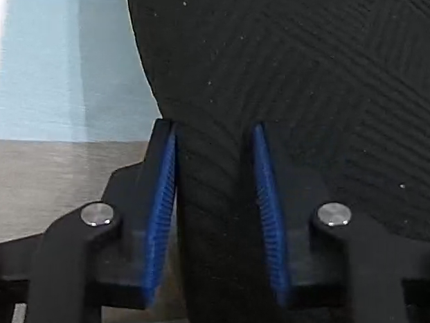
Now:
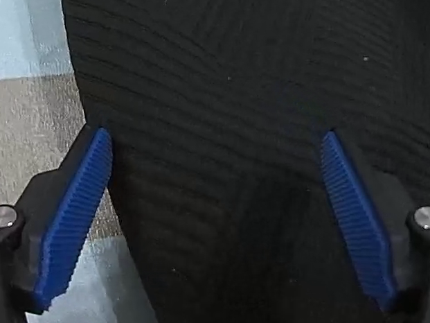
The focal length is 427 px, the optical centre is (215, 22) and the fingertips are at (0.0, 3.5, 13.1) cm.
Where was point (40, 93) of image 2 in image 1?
[71, 161]
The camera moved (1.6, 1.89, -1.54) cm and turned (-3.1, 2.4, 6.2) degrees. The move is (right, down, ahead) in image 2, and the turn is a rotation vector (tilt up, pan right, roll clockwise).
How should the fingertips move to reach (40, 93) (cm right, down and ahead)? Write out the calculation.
Same point in image 1: (71, 161)
Lens distortion: too large to triangulate
Depth ≈ 15.1 cm
Right of the camera ≈ -6.6 cm
Down from the camera ≈ 2.7 cm
From the fingertips = (right, down, depth) − fingertips = (-6.6, 2.7, 15.1) − (0.0, 3.5, 13.1) = (-6.6, -0.8, 2.0) cm
Is that point where the fingertips would close? no
